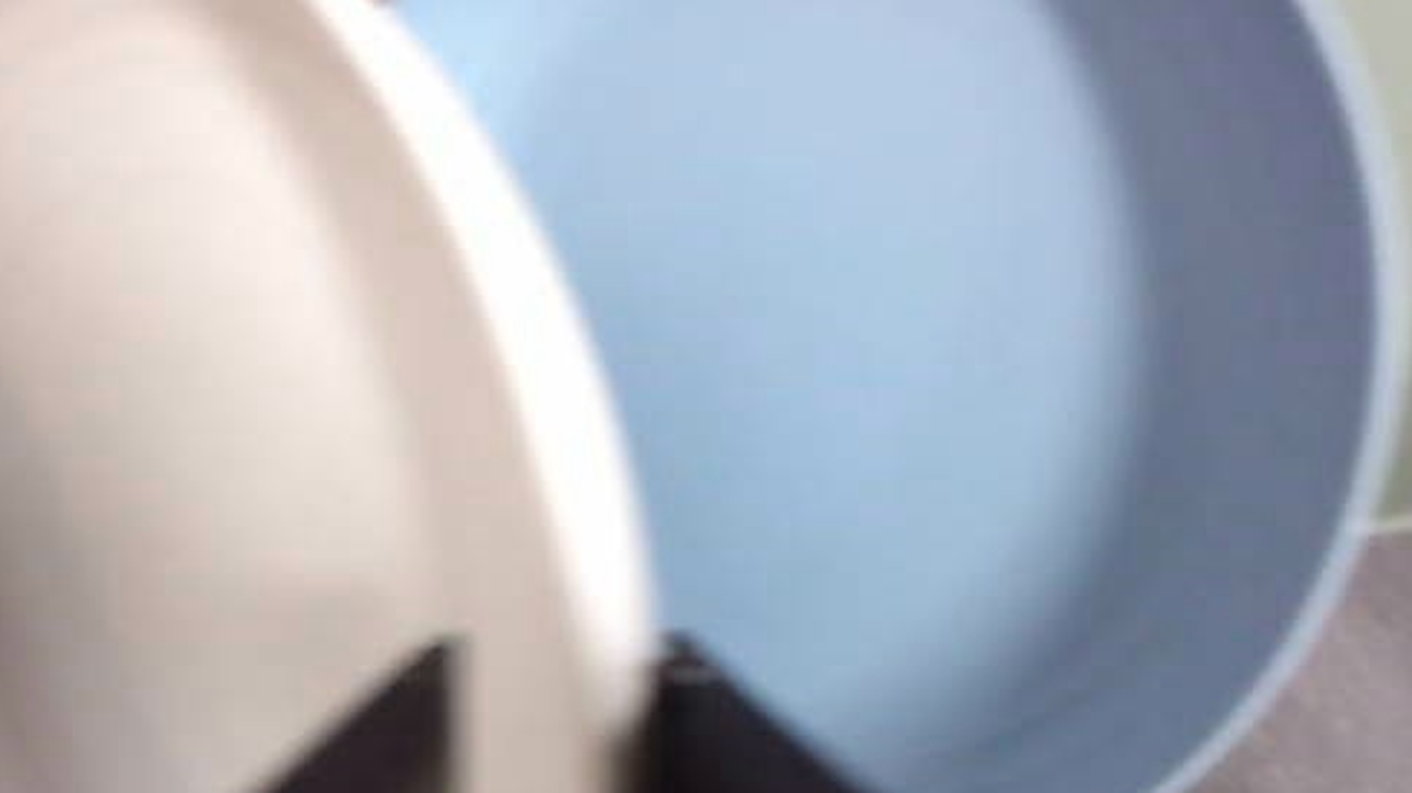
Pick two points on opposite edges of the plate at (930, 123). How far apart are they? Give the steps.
Real size ≈ 13.9 cm
Edges: (622, 411), (1362, 88)
Size in the image = √((1362 - 622)² + (411 - 88)²) = 807 px
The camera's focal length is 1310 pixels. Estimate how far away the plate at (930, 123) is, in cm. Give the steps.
Depth = focal length × real size / size in the image = 1310 × 13.9 / 807 = 22.6 cm
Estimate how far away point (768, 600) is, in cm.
25.1
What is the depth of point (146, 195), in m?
0.171
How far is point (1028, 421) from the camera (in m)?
0.219
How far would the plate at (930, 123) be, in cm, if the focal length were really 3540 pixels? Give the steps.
Depth = focal length × real size / size in the image = 3540 × 13.9 / 807 = 61.0 cm
